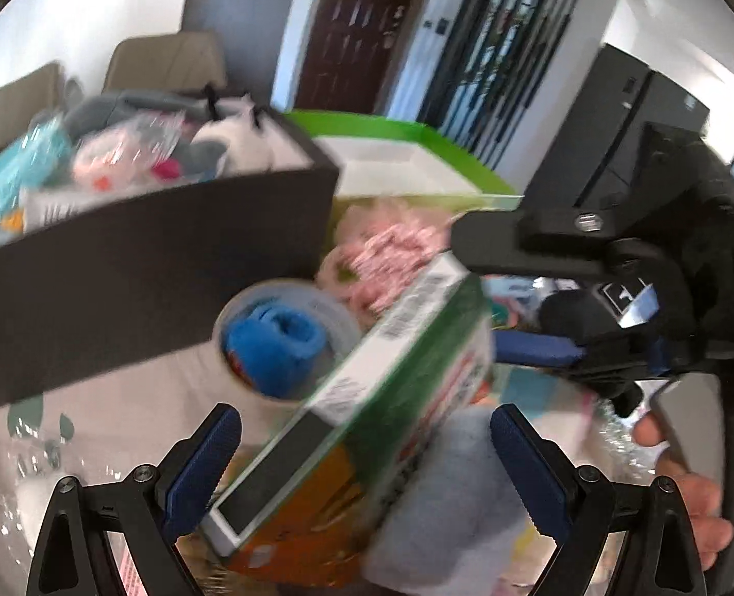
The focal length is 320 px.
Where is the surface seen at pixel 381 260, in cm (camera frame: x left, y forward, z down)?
(-0.9, 20.1, -2.4)

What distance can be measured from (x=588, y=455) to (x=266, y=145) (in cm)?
32.2

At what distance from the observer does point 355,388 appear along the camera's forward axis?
9.6cm

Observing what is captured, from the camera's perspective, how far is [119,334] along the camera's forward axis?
150 mm

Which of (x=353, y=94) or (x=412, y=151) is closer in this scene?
(x=412, y=151)

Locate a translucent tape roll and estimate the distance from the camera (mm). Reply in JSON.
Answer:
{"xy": [286, 341], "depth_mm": 169}

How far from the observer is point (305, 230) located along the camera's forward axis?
183mm

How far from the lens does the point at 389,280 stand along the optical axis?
19.4 cm

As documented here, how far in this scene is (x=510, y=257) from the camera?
7.9cm

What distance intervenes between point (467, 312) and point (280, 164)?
176 mm

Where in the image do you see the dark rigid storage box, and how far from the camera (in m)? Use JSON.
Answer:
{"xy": [152, 274], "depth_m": 0.141}

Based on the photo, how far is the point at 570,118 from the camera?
1.66 m

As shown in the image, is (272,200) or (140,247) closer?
(140,247)

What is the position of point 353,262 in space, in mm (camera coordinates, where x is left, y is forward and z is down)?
(9, 200, -22)

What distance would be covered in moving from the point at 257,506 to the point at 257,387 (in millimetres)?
82

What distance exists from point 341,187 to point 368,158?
109 millimetres

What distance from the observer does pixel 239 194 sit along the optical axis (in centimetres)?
14.1

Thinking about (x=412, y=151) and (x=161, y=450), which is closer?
(x=161, y=450)

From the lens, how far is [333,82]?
2.47 meters

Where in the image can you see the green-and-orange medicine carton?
(359, 428)
